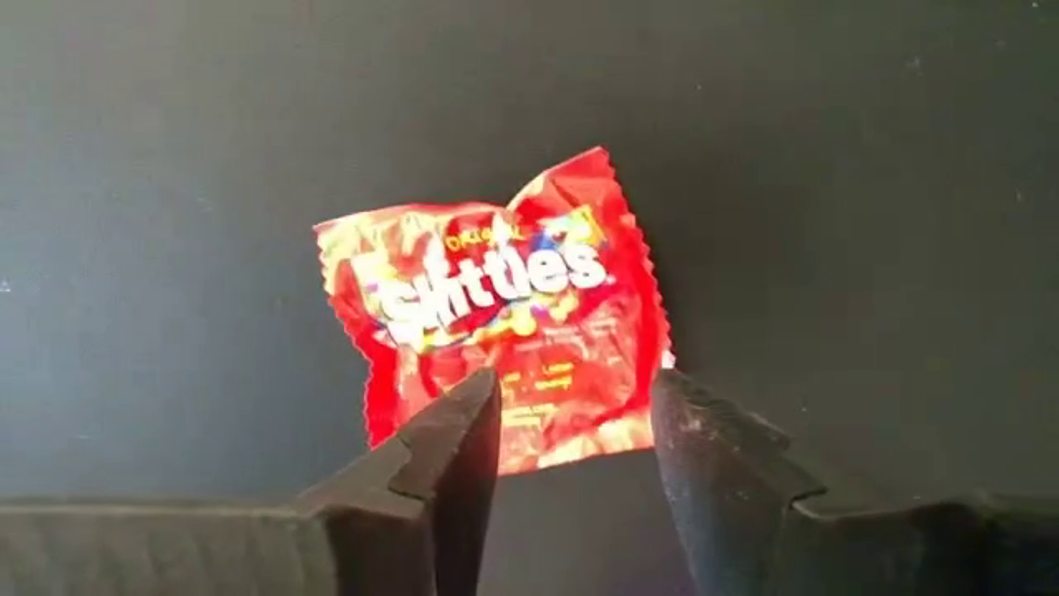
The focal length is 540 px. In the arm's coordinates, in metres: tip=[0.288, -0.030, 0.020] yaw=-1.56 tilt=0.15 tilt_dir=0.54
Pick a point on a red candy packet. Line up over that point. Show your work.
Red candy packet: pixel (472, 287)
Spot straight below the gripper: (581, 364)
Gap right in the picture ≈ -0.026 m
Gap up in the picture ≈ 0.018 m
Picture right, in the arm's axes = (cos(yaw), sin(yaw)) = (cos(-1.56), sin(-1.56)) = (0.011, -1.000)
Picture up, in the arm's axes = (-sin(yaw), cos(yaw)) = (1.000, 0.011)
Move = gap right × picture right + gap up × picture up = -0.026 × (0.011, -1.000) + 0.018 × (1.000, 0.011) = (0.018, 0.026) m
Target = tip + move = (0.288, -0.030) + (0.018, 0.026) = (0.306, -0.004) m
Distance to move = √(0.018² + 0.026²) = 0.032 m
Lined up to begin with (within 0.02 m)? 0.032 ≥ 0.02, so no
